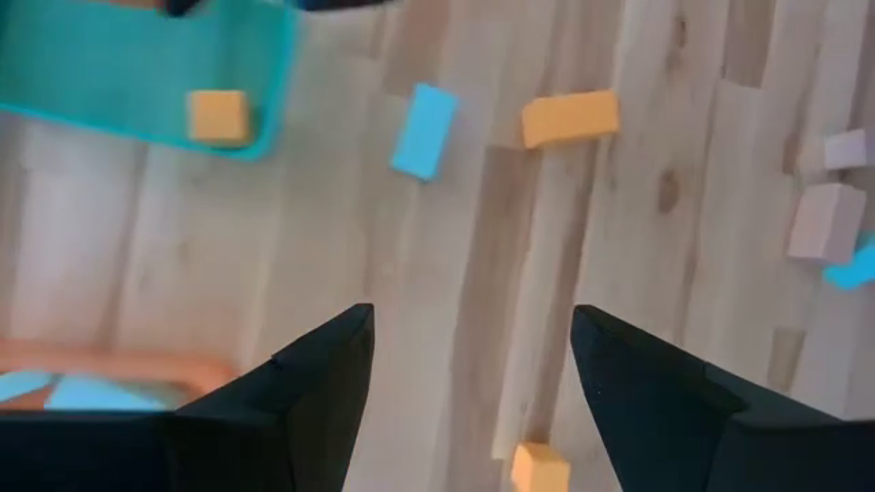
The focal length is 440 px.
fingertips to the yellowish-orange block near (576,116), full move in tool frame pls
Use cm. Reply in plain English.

8.2cm to the right, 3.8cm up and 22.1cm forward, relative to the hand.

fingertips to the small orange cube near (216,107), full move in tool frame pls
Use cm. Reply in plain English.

14.7cm to the left, 4.6cm up and 18.3cm forward, relative to the hand.

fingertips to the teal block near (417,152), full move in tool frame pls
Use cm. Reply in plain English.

2.6cm to the left, 1.5cm up and 20.9cm forward, relative to the hand.

